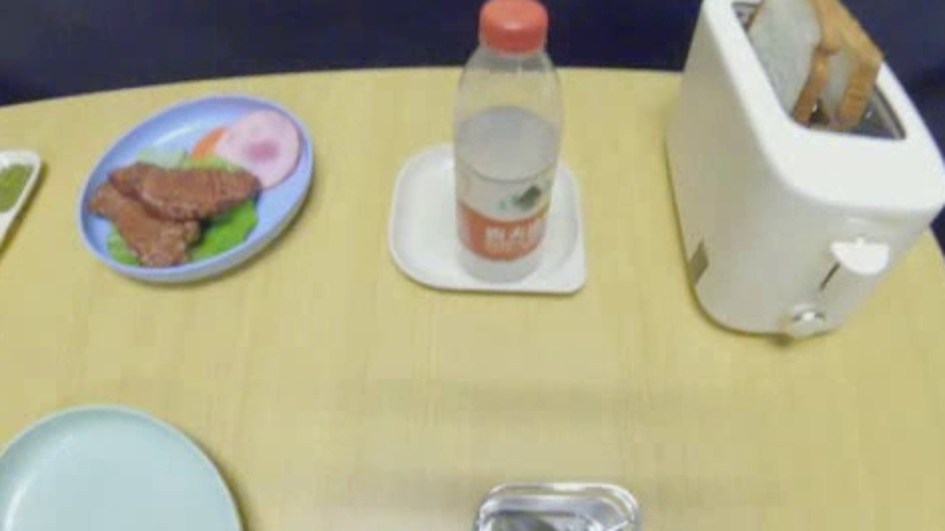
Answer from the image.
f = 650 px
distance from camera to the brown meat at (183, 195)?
The estimated depth of the brown meat at (183, 195) from the camera is 47.2cm.
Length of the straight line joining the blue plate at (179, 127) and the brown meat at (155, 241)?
The segment joining the blue plate at (179, 127) and the brown meat at (155, 241) has a length of 16.3cm.
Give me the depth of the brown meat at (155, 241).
The camera is separated from the brown meat at (155, 241) by 45.3cm.
